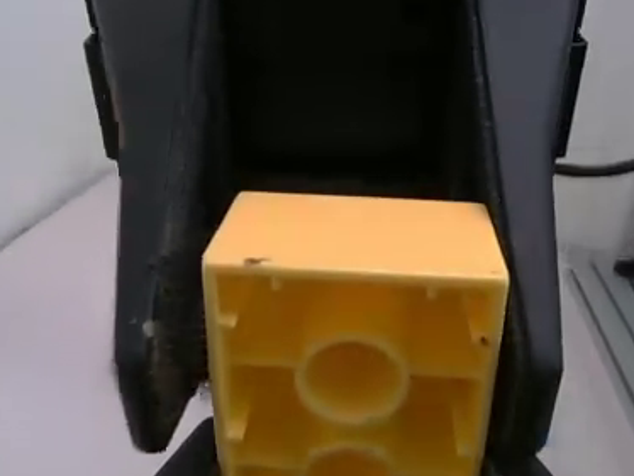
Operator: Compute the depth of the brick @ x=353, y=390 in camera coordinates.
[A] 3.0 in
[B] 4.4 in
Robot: A
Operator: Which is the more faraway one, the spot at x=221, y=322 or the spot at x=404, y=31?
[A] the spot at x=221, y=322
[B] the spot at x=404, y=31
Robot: B
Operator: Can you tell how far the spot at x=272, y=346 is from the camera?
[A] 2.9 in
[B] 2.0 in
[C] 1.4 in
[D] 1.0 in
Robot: A
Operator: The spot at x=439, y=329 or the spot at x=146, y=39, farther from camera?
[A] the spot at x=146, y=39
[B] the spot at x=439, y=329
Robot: A
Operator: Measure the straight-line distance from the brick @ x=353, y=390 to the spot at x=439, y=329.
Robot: 0.5 in
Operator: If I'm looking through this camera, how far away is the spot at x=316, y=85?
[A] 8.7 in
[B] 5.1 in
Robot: B
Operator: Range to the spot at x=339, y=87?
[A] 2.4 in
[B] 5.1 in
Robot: B
